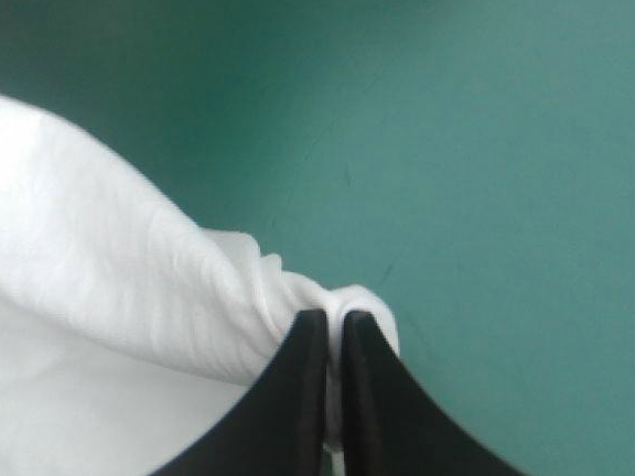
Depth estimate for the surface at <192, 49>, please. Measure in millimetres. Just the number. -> 318
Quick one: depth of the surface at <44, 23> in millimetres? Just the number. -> 323
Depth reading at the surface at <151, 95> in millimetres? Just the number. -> 311
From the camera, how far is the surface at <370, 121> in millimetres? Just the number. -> 308
